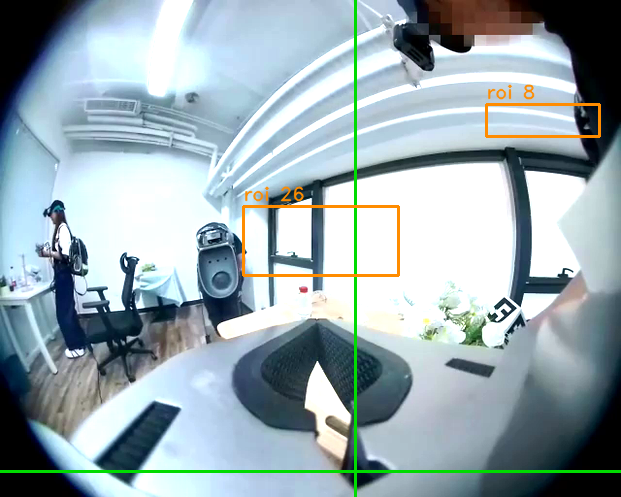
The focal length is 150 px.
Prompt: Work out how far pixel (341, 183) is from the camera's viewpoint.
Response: 134 centimeters.

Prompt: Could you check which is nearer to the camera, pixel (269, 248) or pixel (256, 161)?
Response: Pixel (256, 161).

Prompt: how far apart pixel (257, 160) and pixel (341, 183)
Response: 86 centimeters.

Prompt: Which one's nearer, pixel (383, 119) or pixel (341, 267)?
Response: Pixel (383, 119).

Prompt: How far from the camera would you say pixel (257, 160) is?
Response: 129 centimeters.

